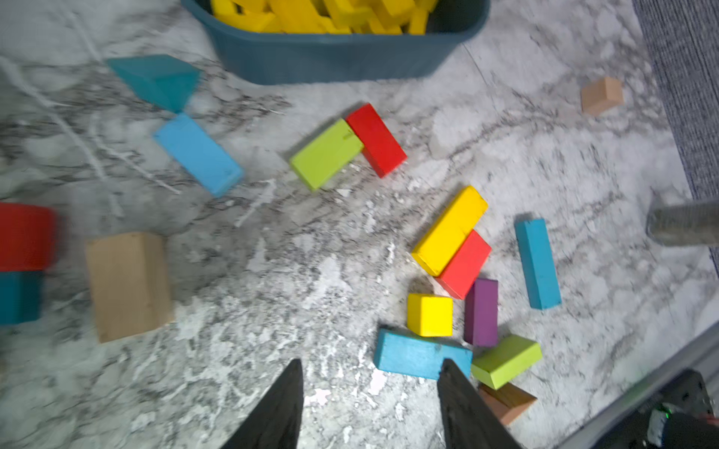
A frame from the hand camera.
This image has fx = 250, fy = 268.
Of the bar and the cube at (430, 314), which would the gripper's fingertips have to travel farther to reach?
bar

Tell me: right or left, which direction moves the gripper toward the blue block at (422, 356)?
right

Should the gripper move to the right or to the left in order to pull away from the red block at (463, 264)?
left

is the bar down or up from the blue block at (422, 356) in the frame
up

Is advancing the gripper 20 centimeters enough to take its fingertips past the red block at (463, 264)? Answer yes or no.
yes

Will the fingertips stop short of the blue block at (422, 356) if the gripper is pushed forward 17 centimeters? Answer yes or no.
no

